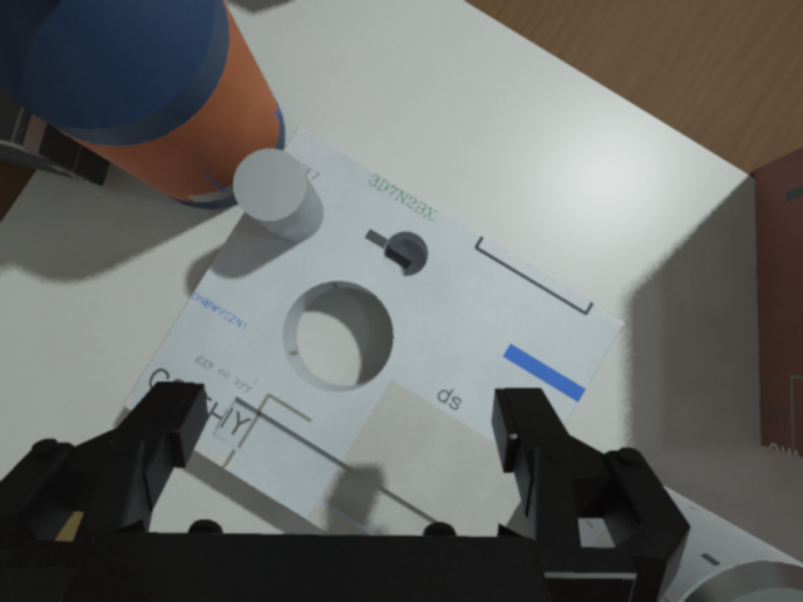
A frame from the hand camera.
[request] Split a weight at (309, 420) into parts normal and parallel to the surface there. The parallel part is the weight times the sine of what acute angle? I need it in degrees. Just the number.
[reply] 0
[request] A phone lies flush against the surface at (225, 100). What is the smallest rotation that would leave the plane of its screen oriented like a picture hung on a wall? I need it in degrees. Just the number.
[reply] 0
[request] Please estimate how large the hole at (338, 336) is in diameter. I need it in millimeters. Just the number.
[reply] 44
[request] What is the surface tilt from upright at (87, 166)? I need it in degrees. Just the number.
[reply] 0
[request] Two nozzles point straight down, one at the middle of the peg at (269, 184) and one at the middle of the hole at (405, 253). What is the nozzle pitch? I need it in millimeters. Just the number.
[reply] 47
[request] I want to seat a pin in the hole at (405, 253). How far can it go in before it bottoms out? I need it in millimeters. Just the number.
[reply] 22
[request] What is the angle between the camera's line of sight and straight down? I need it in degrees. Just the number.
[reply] 4
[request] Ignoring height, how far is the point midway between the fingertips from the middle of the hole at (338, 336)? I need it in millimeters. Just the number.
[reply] 21
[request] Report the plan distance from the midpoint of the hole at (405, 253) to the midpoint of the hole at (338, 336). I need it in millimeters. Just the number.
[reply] 42
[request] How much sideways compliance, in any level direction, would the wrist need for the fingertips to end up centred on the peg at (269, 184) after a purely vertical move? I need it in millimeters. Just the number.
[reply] 72
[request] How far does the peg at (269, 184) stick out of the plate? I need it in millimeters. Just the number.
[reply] 44
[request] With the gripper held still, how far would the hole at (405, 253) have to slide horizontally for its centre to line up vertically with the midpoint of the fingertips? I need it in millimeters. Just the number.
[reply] 51
